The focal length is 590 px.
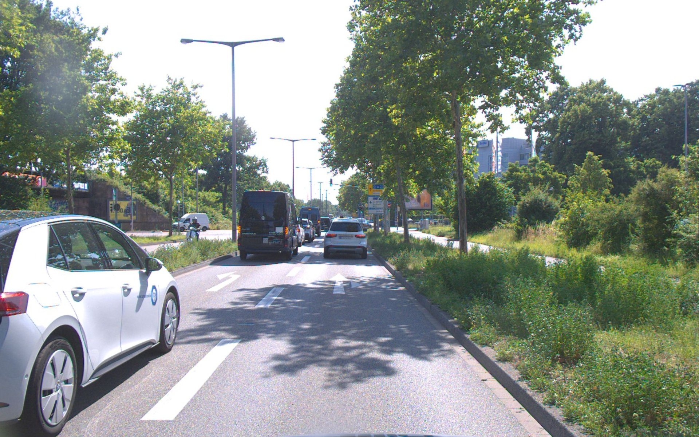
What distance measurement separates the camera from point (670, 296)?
956cm

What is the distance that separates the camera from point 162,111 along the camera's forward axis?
155ft

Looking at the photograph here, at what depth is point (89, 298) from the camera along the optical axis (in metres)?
4.61

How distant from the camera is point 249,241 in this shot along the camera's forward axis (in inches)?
853

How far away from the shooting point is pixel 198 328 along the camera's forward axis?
846cm

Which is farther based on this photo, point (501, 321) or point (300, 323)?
point (300, 323)

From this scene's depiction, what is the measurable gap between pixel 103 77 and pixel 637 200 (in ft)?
85.4

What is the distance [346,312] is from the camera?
33.2ft

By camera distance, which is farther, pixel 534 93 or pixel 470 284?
pixel 534 93

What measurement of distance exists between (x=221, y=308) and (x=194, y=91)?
4403cm

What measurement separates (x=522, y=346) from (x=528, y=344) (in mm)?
331

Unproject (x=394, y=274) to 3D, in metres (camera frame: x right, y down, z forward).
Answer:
(1.16, 1.67, 17.39)

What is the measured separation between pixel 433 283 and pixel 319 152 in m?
50.2

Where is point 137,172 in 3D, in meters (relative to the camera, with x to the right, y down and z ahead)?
(-17.54, -3.30, 47.42)

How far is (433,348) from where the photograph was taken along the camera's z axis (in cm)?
725

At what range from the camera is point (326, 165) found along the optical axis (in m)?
60.8

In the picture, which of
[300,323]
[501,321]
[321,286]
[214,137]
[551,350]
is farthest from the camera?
[214,137]

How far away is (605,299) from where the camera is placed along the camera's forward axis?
840 cm

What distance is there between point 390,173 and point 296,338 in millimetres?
28802

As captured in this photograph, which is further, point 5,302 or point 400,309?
point 400,309

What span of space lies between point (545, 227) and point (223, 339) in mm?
29342

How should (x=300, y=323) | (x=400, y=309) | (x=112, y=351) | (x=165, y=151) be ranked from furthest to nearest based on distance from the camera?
(x=165, y=151) > (x=400, y=309) > (x=300, y=323) > (x=112, y=351)

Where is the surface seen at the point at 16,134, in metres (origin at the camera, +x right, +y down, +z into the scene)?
(-18.37, -4.16, 31.85)
